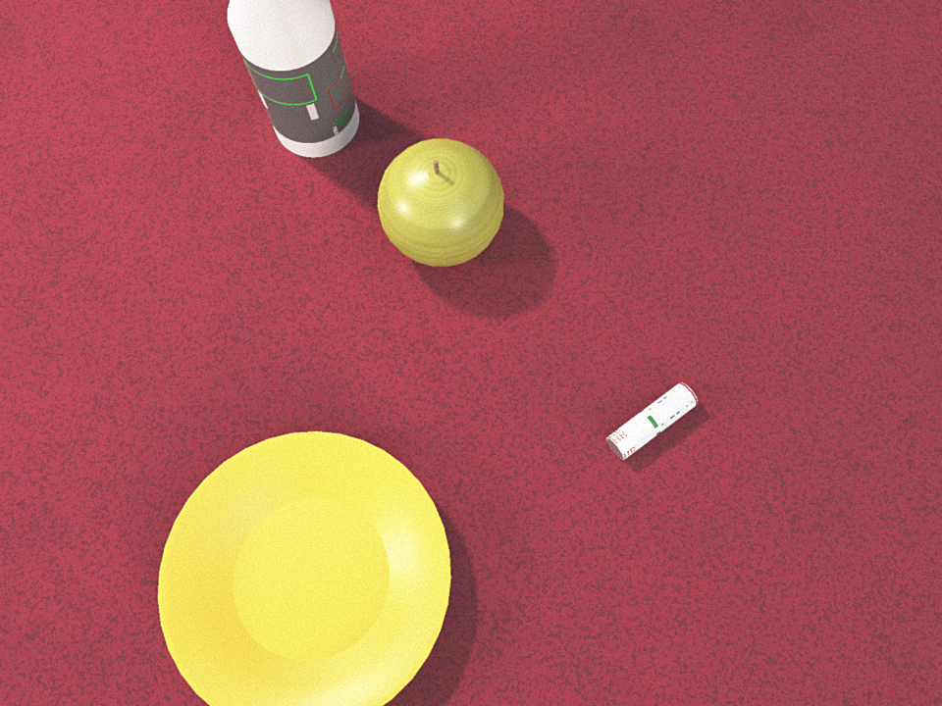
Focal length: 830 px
**Question:** Taking 25cm as the threshold, is the spot at [508, 453] beyond it from the camera? Reply YES or NO.
**Answer:** YES

**Question:** How far from the battery at [652, 421] is the plate at [304, 577] in centimetres? Answer in a sentence.
**Answer:** The plate at [304, 577] and the battery at [652, 421] sit about 19.3cm from each other.

**Question:** Less than 80cm from the camera: is that where the battery at [652, 421] is? Reply YES or NO.
**Answer:** YES

**Question:** What distance is the plate at [304, 577] from the camera at in centimetres? Answer in a sentence.
**Answer:** The scene depth at the plate at [304, 577] is 41.7cm.

